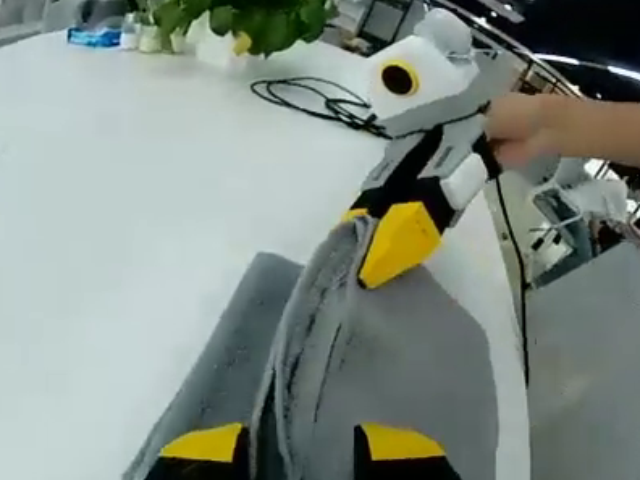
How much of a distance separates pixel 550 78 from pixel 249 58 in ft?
23.866

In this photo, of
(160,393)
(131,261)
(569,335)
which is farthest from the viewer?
(569,335)

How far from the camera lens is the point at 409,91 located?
0.698ft

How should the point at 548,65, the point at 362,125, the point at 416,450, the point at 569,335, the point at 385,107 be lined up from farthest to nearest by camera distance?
the point at 548,65 > the point at 362,125 > the point at 569,335 > the point at 385,107 > the point at 416,450

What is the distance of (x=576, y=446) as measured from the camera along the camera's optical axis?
0.193 metres

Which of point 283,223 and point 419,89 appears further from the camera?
point 283,223

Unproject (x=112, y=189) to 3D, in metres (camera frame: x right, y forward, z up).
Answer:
(-0.177, 0.253, 0.047)

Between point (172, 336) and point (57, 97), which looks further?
point (57, 97)

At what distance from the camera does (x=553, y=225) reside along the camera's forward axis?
184.0cm

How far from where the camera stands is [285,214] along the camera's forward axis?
0.310 meters

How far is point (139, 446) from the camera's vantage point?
123 mm

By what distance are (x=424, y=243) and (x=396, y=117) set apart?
111mm

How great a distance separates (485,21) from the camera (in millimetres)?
5151

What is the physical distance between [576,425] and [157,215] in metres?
0.406

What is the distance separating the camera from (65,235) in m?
0.199

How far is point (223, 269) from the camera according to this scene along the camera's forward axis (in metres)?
0.233

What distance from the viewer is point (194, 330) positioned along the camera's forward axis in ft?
0.616

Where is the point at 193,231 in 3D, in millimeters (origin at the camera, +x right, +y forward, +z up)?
(-97, 250, 7)

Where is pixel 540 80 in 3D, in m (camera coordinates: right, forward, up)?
(4.404, 5.275, 3.328)

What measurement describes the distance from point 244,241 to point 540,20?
7.440 metres

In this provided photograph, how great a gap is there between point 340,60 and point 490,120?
3.664 feet

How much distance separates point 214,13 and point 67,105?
0.291 m

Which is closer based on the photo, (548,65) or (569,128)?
(569,128)
